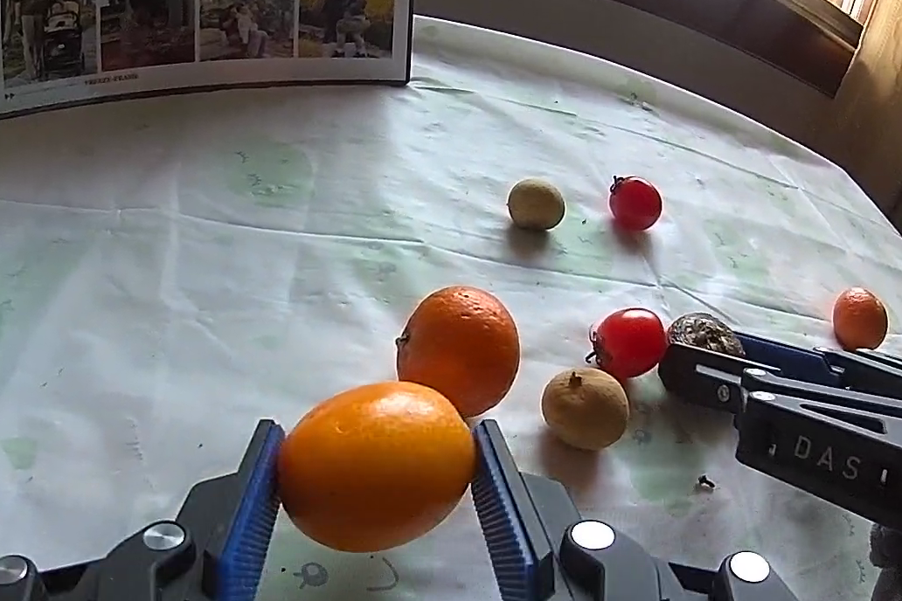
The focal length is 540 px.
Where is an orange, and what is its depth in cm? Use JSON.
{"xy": [377, 463], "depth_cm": 9.9}
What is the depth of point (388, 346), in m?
0.18
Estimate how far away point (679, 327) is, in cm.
18.7
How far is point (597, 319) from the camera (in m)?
0.21
